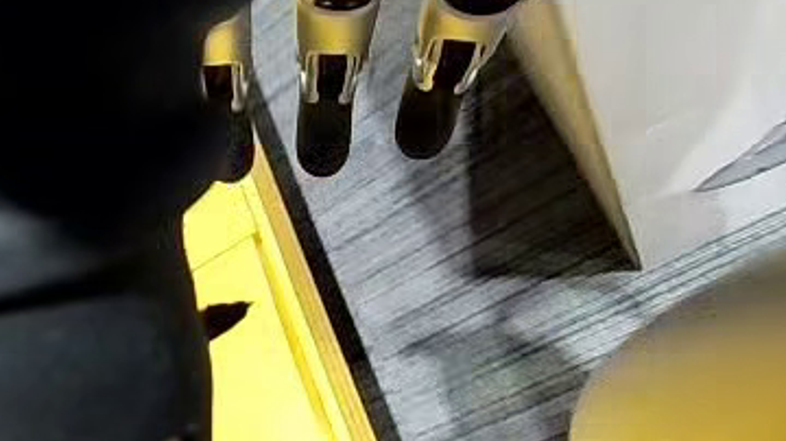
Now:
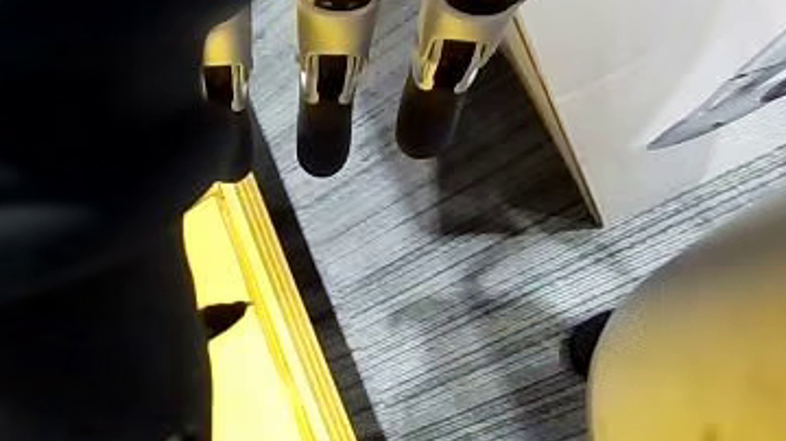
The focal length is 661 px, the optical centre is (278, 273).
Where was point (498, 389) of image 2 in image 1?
[536, 435]
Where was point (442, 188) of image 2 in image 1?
[475, 231]
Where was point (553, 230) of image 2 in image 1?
[590, 272]
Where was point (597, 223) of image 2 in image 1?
[635, 266]
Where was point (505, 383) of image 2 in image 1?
[542, 428]
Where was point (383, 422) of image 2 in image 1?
out of view
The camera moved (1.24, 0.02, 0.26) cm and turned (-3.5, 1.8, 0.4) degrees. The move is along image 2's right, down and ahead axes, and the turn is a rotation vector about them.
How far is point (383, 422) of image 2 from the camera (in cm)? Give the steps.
Match in image 1: out of view, so can't triangulate
Depth ≈ 64.9 cm
